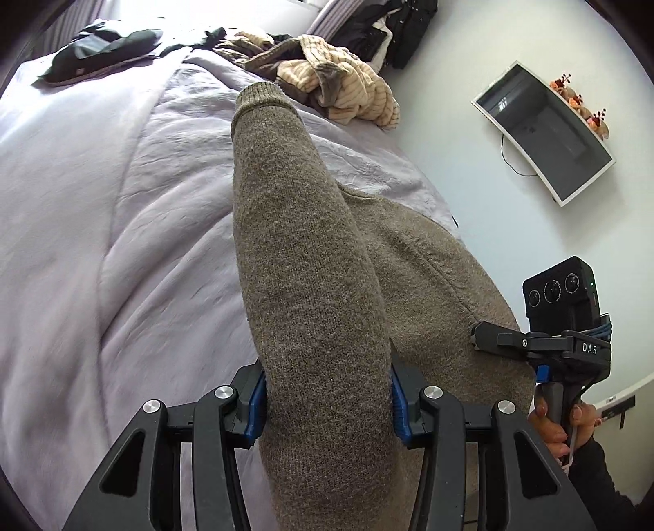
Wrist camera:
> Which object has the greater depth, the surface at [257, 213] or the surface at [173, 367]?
surface at [173, 367]
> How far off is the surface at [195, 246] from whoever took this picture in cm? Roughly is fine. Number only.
24
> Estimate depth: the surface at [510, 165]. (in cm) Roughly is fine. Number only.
95
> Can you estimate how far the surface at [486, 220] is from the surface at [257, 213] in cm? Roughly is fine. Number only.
136
